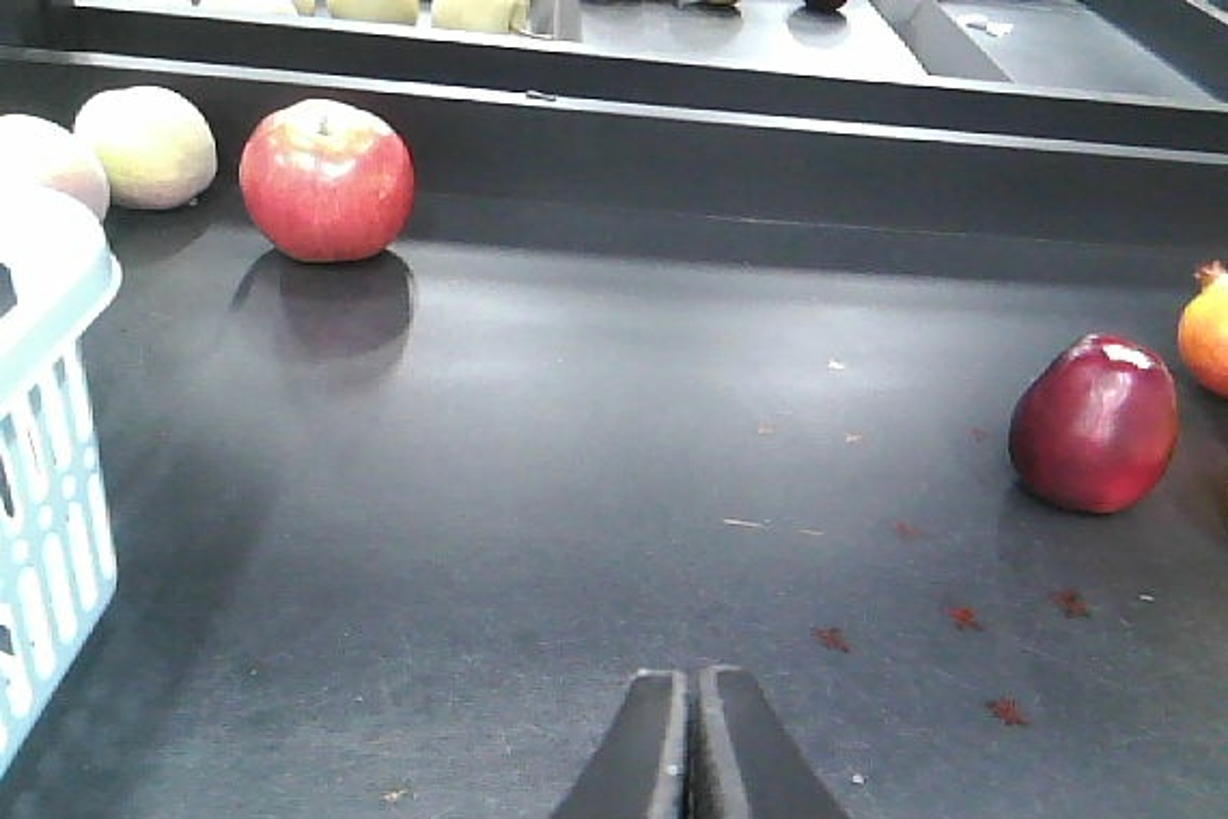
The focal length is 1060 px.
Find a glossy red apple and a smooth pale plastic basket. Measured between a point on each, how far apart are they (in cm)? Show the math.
Glossy red apple: at (326, 177), depth ≈ 63.2 cm
Smooth pale plastic basket: at (44, 496), depth ≈ 35.3 cm
Offset in the image plane ≈ 18.5 cm
Depth offset = 63.2 − 35.3 = 27.9 cm
Total distance = √(offset in the image plane² + depth offset²) = √(18.5² + 27.9²) = 33.5 cm
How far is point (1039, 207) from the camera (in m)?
0.827
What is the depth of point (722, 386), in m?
0.617
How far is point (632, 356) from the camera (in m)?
0.635
